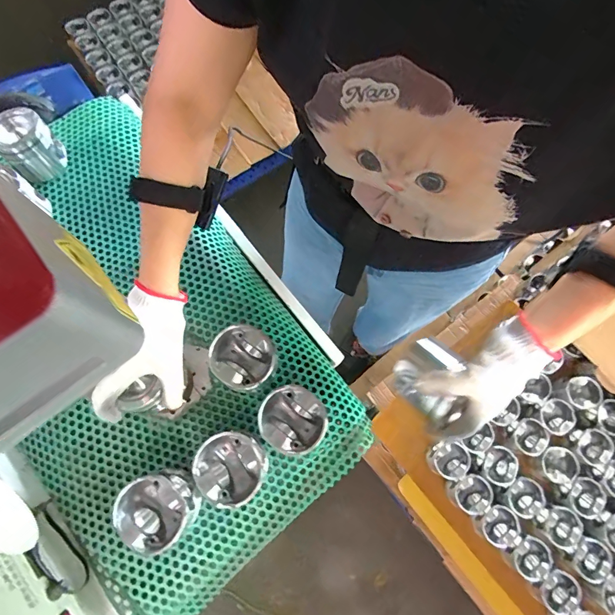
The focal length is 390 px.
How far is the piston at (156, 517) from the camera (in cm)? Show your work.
Endpoints: (112, 512), (198, 512)
True size: about 10.1 cm
Apparent size = 198 - 112 = 86 px
Depth = focal length * true size / apparent size = 390 * 10.1 / 86 = 45.8 cm
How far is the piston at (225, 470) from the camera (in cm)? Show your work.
Endpoints: (191, 469), (268, 469)
True size: about 9.2 cm
Apparent size = 268 - 191 = 77 px
Depth = focal length * true size / apparent size = 390 * 9.2 / 77 = 46.6 cm
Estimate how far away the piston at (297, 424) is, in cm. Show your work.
Endpoints: (257, 419), (328, 419)
True size: about 8.8 cm
Apparent size = 328 - 257 = 71 px
Depth = focal length * true size / apparent size = 390 * 8.8 / 71 = 48.3 cm
